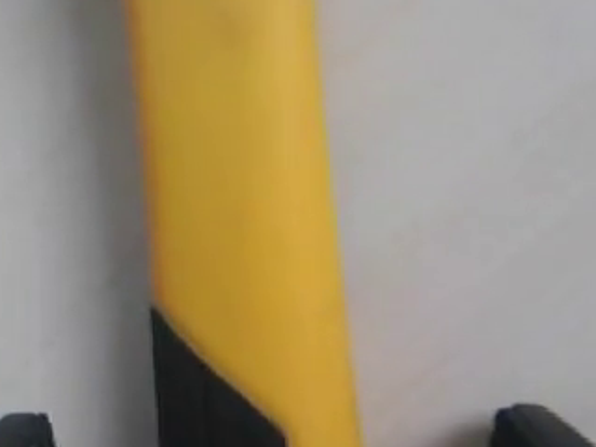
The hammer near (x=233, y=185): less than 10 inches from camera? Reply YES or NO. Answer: YES.
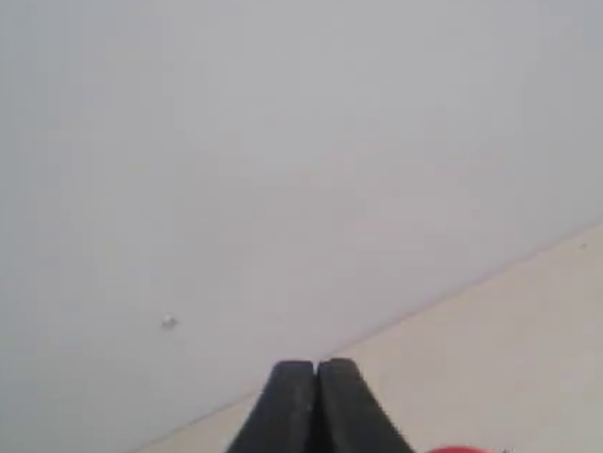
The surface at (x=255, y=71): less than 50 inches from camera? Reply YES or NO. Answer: YES.
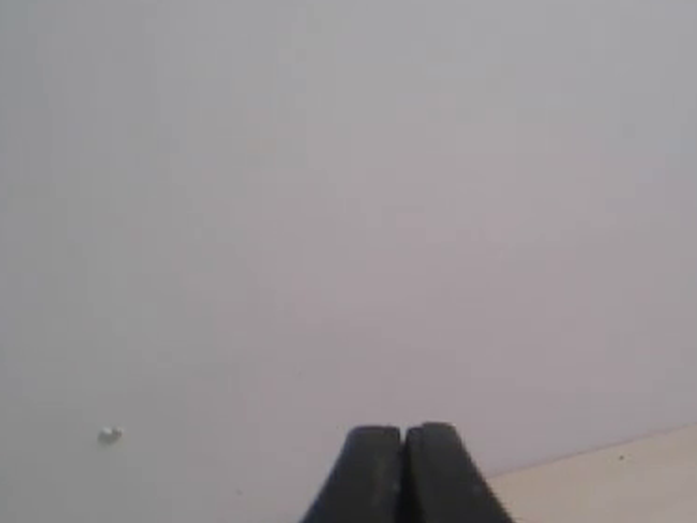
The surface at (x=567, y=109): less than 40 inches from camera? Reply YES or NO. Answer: YES.
